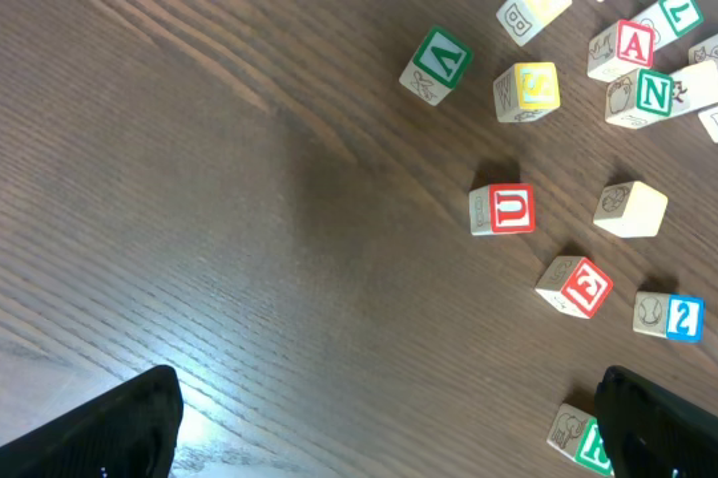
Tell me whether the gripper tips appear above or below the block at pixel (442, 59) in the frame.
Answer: In the frame, the gripper tips are below the block at pixel (442, 59).
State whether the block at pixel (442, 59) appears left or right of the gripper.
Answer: Relative to the end effector, the block at pixel (442, 59) falls on the right.
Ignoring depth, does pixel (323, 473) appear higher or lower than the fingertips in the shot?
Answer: In the shot, pixel (323, 473) appears lower than the fingertips.
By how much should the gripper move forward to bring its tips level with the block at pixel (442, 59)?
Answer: To be level with the block at pixel (442, 59), the gripper must still advance 21.3 cm.
